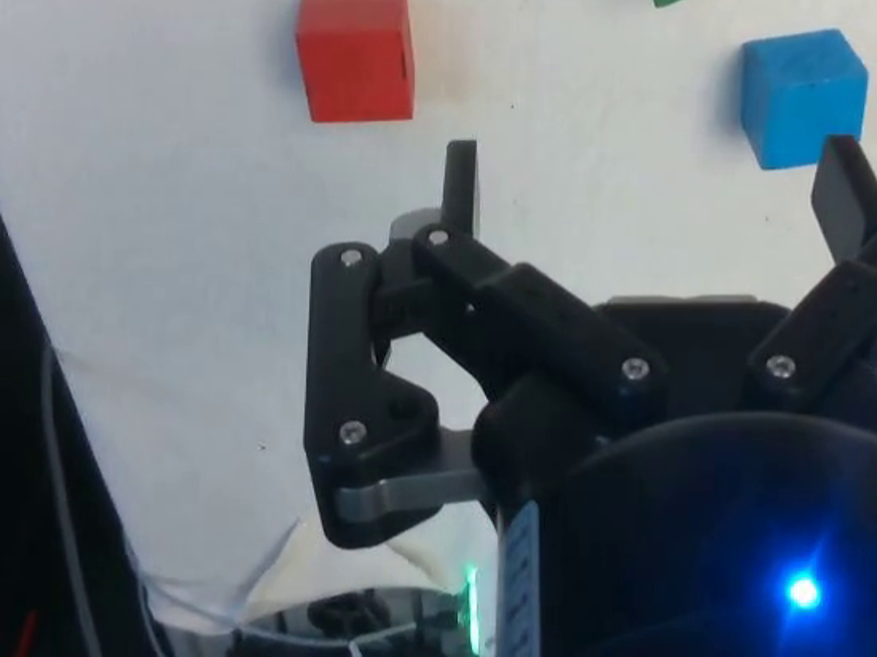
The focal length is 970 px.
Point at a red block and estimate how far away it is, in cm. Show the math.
Pixel: (356, 55)
Edge pixels: (299, 54), (412, 50)
Span in pixels = √((412 - 299)² + (54 - 50)²) = 113 px
Physical span ≈ 5.2 cm
Depth = focal length × physical span / span in pixels = 970 × 5.2 / 113 = 44.6 cm
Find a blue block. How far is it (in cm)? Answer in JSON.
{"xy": [806, 82], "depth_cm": 47.6}
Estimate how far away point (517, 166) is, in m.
0.558
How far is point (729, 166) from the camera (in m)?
0.565
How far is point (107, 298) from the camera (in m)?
0.612
